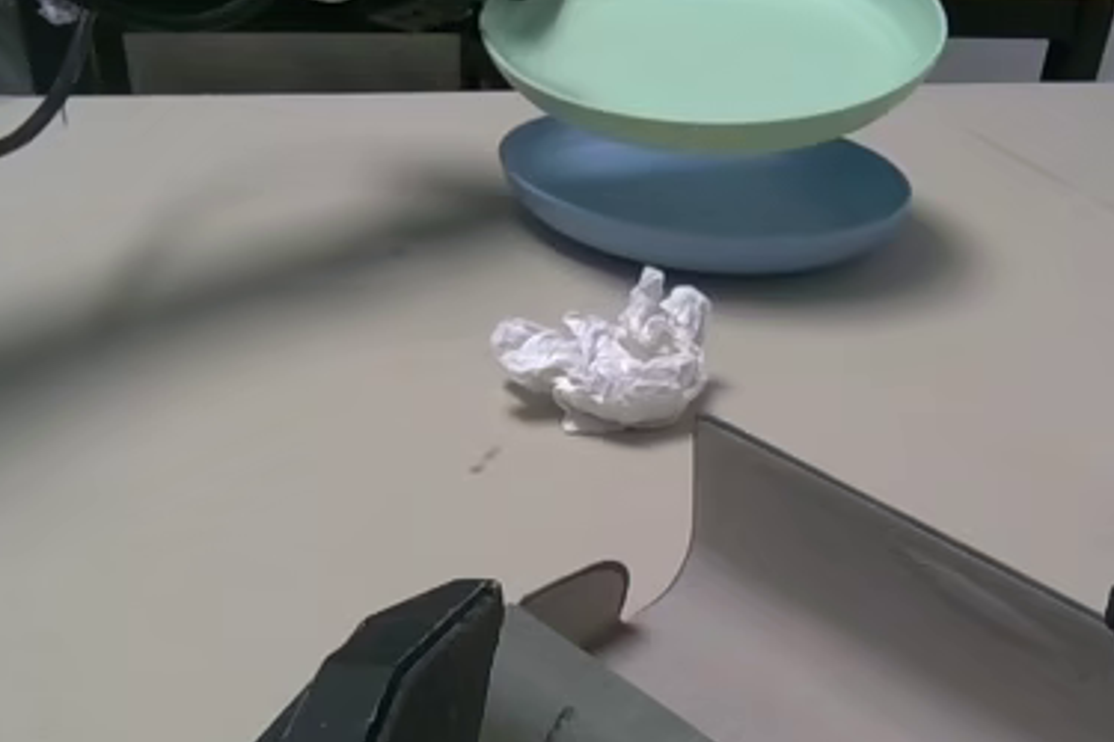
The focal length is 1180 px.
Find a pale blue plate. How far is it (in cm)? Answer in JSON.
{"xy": [705, 200], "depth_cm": 55.7}
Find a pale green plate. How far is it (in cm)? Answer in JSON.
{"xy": [723, 28], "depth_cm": 52.9}
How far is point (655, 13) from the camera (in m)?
0.533
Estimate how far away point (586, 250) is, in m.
0.511
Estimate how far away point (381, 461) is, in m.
0.353
